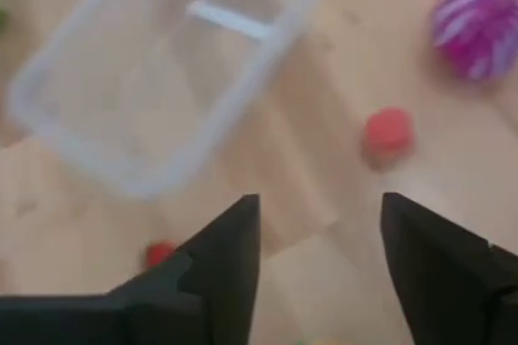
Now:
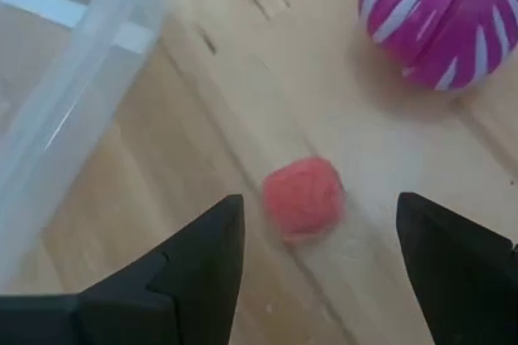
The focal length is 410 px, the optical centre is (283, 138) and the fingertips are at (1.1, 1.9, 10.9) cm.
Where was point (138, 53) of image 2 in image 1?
[287, 47]
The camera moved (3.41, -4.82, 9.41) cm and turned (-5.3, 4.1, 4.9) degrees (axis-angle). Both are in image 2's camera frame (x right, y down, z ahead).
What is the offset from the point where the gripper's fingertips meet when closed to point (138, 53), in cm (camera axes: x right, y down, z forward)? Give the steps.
Same point in image 1: (287, 47)
Lens distortion: small
With the camera's turn undone = (287, 47) rotated by (5.3, -4.1, -4.9) degrees = (248, 7)
Parallax in x = 248 - 138 = 110 px
Pixels from centre = 248 - 283 = -35 px
Depth = (focal length × move right - pixels from centre × move ahead) / parallax = (410 × 3.41 - (-35) × 9.41) / 110 = (1398.1 - (-329.35)) / 110 = 1727.45 / 110 = 15.7 cm
Right of the camera = (x - centre x) × depth / focal length = (138 - 283) × 15.7 / 410 = -5.6 cm
Down from the camera = (y - centre y) × depth / focal length = (53 - 138) × 15.7 / 410 = -3.3 cm
From the fingertips = (right, down, depth) - fingertips = (-5.6, -3.3, 15.7) - (1.1, 1.9, 10.9) = (-6.7, -5.2, 4.8) cm
If I closed now, would that point be between the fingertips? no
